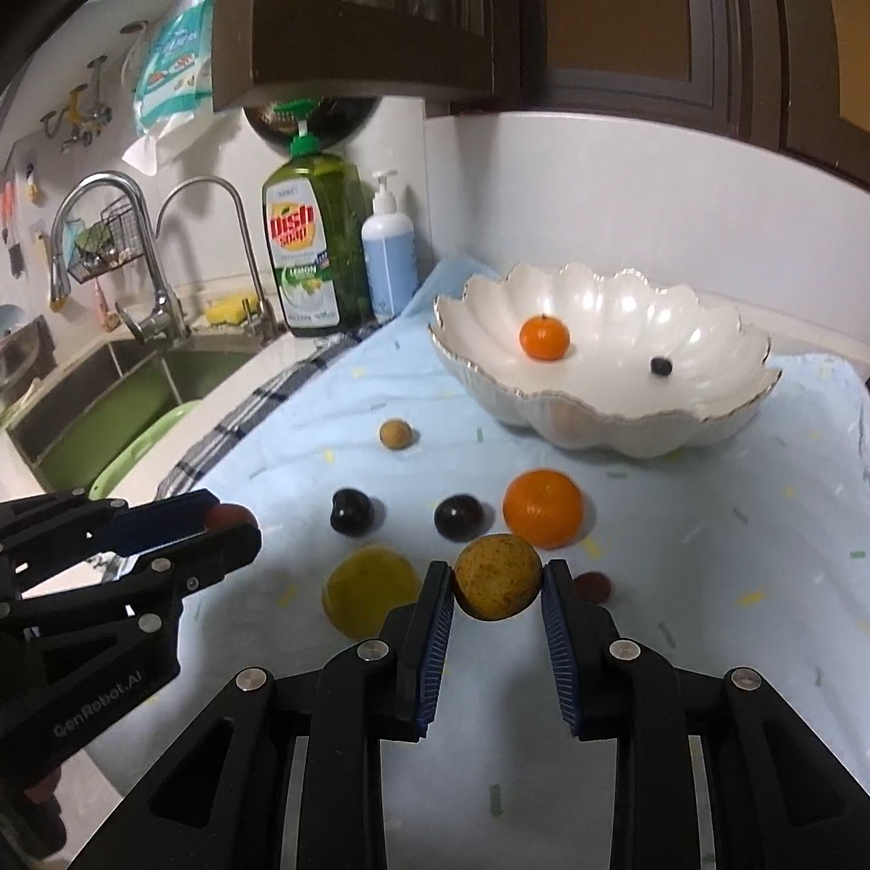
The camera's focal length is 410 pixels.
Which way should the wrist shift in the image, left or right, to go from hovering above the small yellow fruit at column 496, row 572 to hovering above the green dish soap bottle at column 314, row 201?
left
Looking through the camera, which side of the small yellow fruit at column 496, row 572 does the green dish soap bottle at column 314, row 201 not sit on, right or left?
right
